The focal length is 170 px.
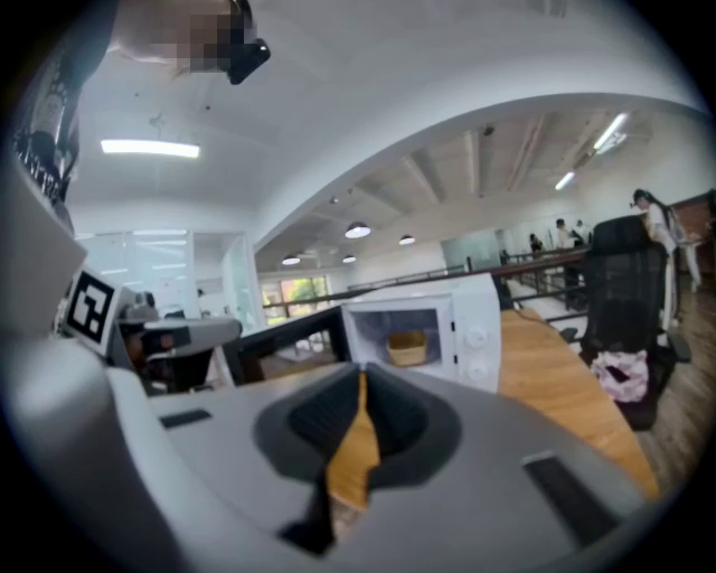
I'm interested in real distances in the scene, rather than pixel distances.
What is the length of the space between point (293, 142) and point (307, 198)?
109.7 centimetres

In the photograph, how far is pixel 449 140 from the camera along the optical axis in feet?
8.145

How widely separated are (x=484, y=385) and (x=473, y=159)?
14.602 ft

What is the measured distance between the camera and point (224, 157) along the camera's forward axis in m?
2.043

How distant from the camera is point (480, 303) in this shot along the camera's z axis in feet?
0.854

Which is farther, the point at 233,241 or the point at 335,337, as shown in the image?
the point at 233,241

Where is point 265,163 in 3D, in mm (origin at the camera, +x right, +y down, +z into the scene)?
(-1714, -2111, 2427)

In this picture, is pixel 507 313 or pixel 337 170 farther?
pixel 337 170

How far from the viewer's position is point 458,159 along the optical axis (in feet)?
9.751

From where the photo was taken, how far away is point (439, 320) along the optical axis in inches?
13.59

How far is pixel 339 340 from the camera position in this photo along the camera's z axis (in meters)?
0.497

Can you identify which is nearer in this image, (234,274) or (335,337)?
(335,337)

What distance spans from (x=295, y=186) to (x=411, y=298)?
222.3cm

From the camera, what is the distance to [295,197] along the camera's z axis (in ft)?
6.356

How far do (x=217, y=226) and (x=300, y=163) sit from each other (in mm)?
1835

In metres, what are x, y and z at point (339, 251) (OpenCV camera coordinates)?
(-0.760, -1.063, 5.861)

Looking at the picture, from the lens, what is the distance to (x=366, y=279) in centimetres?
573.0
